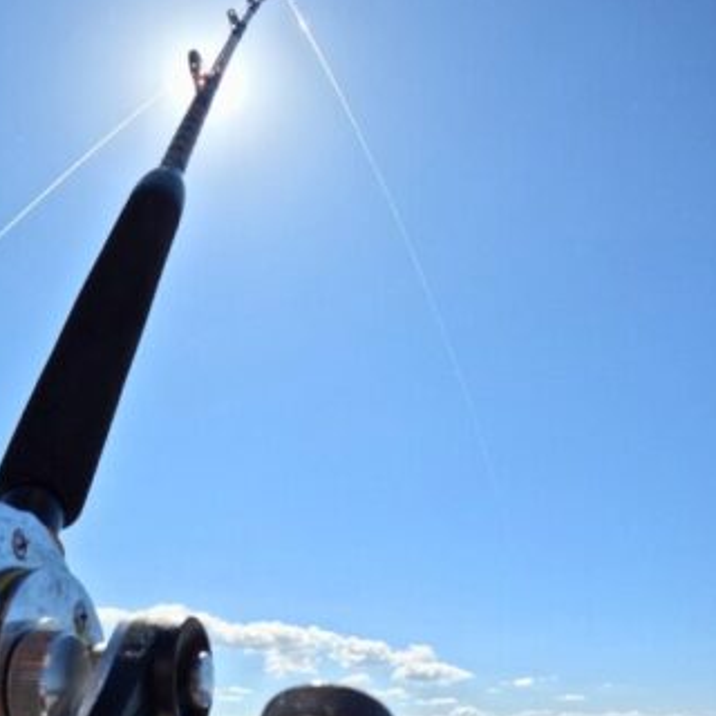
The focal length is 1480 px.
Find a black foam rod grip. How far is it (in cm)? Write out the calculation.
Position in the image: (92, 361)
Endpoints: (30, 509), (168, 168)
Size in pixels = sqrt((168 - 30)^2 + (509 - 168)^2) = 368 px
Physical size ≈ 19.0 cm
Depth = focal length * physical size / size in pixels = 1480 * 19.0 / 368 = 76.4 cm
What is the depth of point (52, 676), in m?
0.519
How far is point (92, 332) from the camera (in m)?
0.776
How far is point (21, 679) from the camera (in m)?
0.515
